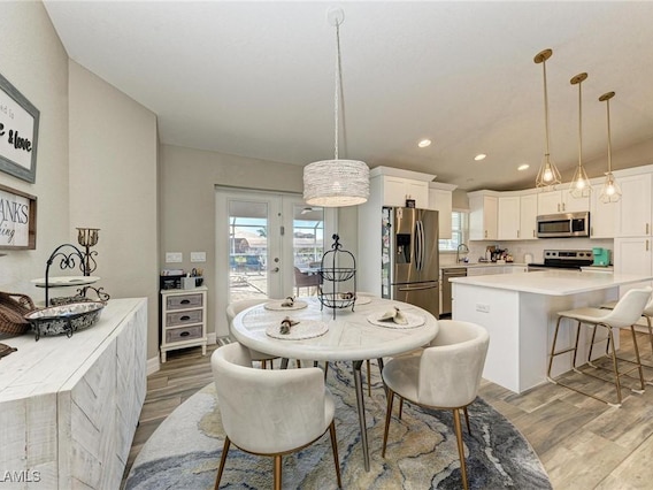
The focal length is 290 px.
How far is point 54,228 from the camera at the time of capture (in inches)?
79.2

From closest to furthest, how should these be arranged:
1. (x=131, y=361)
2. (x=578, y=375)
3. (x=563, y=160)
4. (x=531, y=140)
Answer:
(x=131, y=361) < (x=578, y=375) < (x=531, y=140) < (x=563, y=160)

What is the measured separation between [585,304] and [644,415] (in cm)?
111

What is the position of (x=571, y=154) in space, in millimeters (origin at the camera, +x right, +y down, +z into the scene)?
(4081, -1499, 4796)

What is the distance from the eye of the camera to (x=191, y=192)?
11.6 feet

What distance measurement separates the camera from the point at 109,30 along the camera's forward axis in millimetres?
1952

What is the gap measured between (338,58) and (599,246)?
521 centimetres

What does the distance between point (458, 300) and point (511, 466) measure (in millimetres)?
1512

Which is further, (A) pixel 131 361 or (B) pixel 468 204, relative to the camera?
(B) pixel 468 204

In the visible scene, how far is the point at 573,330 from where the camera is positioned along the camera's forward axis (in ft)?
9.17

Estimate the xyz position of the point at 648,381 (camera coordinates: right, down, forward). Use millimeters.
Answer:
(2851, 1203, 2545)

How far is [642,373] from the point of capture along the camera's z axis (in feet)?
8.29

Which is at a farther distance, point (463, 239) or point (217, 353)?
point (463, 239)

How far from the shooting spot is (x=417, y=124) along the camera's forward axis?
136 inches

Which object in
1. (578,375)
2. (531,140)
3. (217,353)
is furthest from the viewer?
(531,140)

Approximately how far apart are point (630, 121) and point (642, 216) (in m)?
1.30

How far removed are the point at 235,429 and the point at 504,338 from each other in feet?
7.48

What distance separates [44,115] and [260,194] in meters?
2.37

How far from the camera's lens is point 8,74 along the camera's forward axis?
1.48 meters

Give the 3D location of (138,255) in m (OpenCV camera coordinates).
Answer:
(-1.69, 0.10, 2.64)

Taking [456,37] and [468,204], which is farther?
[468,204]

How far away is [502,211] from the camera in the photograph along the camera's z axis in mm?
5622

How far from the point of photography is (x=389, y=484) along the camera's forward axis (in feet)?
4.78
